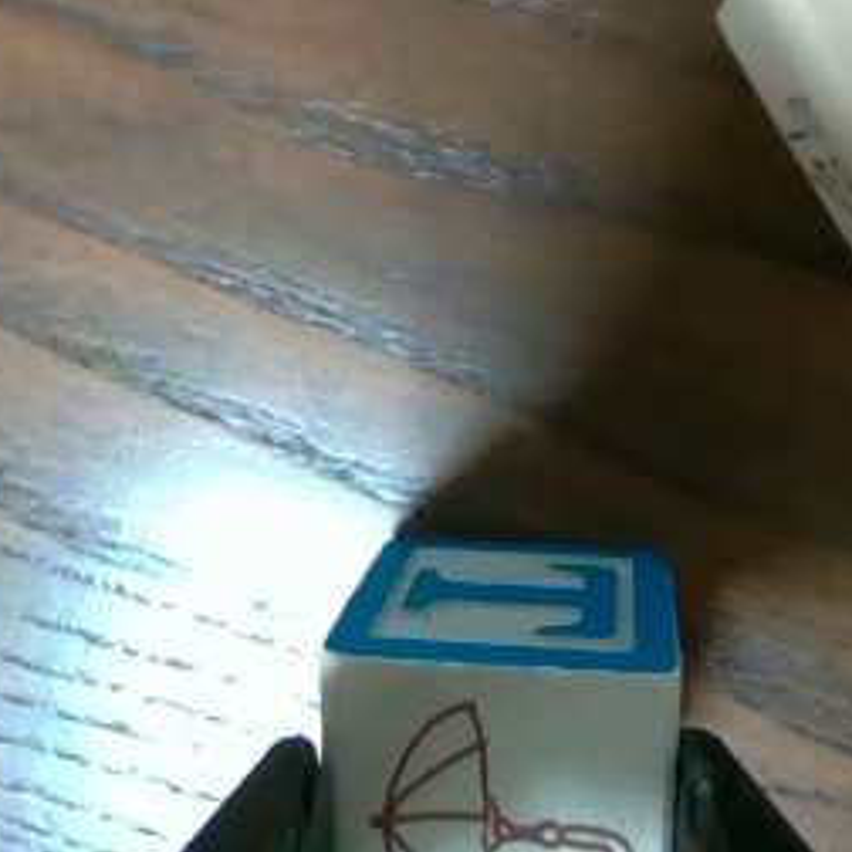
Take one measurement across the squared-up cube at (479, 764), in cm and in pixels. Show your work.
True size ≈ 2.8 cm
Opposite edges: (326, 758), (670, 773)
Size in pixels = √((670 − 326)² + (773 − 758)²) = 344 px
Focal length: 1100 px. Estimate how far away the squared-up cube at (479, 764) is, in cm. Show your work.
Depth = focal length × true size ÷ size in pixels = 1100 × 2.8 ÷ 344 = 9.0 cm
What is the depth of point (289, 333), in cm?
11.5
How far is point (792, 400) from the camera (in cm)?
11.0
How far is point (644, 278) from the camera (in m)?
0.109
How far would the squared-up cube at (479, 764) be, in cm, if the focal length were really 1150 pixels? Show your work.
Depth = focal length × true size ÷ size in pixels = 1150 × 2.8 ÷ 344 = 9.4 cm
